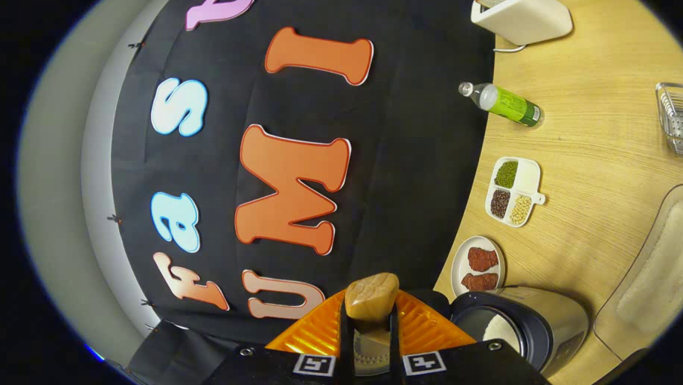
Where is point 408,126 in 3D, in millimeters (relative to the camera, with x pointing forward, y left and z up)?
(625, -183, 210)

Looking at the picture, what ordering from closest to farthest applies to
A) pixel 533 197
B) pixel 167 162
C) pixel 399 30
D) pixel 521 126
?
pixel 533 197, pixel 521 126, pixel 399 30, pixel 167 162

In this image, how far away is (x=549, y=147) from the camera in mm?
349

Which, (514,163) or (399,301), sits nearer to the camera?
(399,301)

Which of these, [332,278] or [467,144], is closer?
[467,144]

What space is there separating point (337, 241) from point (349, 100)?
1.534 feet

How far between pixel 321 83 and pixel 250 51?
25.5cm

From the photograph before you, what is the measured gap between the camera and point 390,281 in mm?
110

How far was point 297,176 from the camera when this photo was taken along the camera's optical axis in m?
0.650

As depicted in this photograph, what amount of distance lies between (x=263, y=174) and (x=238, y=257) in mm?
338

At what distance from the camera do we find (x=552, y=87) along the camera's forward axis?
313 mm

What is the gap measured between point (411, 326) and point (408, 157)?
0.616 meters

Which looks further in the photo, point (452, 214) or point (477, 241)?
point (452, 214)

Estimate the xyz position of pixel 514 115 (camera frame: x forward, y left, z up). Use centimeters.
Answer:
(36.7, -34.7, 17.8)

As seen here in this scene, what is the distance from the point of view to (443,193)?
0.688 meters

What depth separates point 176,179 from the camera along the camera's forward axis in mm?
639

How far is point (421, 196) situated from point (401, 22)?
0.618m

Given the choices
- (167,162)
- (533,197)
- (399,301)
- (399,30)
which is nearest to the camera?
(399,301)

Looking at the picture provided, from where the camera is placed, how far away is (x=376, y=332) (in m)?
0.100

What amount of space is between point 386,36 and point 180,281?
1.236 metres

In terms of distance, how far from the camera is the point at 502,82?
504 mm

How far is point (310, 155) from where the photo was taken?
63.4 cm

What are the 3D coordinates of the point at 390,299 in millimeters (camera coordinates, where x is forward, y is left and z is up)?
(99, -21, -57)
